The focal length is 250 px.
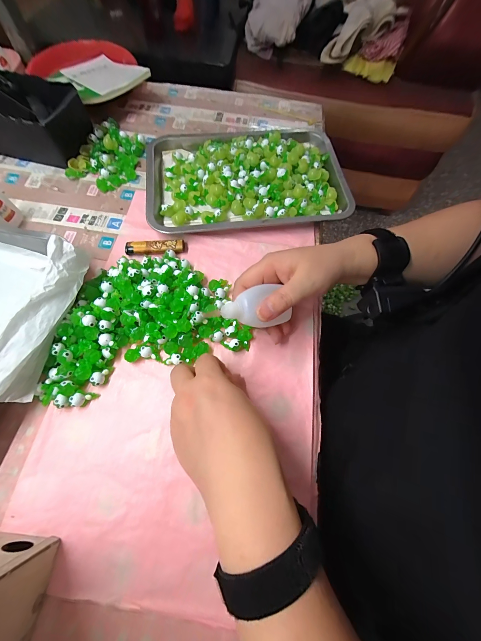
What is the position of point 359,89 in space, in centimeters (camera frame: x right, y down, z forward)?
(39.1, -75.7, 81.8)

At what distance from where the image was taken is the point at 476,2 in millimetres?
616

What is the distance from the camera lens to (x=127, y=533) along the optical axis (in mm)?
235

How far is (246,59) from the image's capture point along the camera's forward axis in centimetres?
86.5

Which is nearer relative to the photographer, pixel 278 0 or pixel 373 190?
pixel 278 0

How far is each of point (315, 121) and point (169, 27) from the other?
83.0cm

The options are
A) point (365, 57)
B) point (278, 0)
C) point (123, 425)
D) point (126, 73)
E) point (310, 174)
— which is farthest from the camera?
point (365, 57)

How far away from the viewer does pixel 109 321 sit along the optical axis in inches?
11.43

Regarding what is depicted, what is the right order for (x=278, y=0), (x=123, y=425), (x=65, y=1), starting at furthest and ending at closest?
(x=65, y=1), (x=278, y=0), (x=123, y=425)

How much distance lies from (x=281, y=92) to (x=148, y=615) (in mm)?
1245

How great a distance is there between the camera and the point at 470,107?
0.84m

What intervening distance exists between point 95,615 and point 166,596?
5.9cm

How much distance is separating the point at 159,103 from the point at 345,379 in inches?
23.75

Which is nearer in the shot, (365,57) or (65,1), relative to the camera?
(365,57)

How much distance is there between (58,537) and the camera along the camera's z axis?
0.23 m

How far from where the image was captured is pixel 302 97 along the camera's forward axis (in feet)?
2.83

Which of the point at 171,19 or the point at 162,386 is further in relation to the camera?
the point at 171,19

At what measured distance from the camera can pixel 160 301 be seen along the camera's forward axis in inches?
11.80

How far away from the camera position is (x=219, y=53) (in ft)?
3.04

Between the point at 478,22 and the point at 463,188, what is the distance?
0.87 m

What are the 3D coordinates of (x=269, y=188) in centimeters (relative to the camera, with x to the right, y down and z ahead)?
(4.5, -20.2, 38.2)

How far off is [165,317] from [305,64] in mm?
1011

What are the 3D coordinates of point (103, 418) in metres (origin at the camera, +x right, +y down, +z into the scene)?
(-0.150, 0.107, 0.273)
